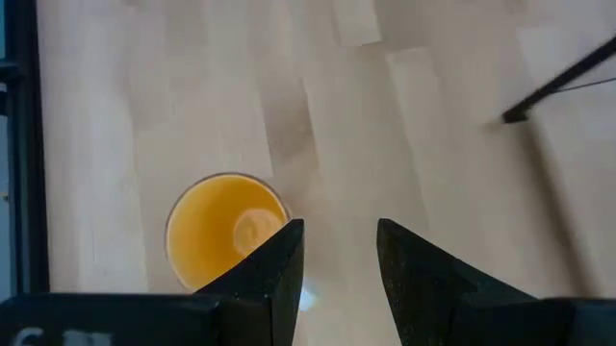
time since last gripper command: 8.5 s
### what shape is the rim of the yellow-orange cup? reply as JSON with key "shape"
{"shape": "round"}

### lateral/vertical alignment correction for the orange mug @ (226,231)
left: 79 millimetres, down: 73 millimetres

### Along the gripper's forward direction, how far do the fingertips have left to the orange mug @ (226,231)?
126 millimetres

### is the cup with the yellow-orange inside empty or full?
The cup looks empty.

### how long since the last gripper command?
It has been 8.5 s since the last gripper command.

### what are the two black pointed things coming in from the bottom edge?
gripper fingers

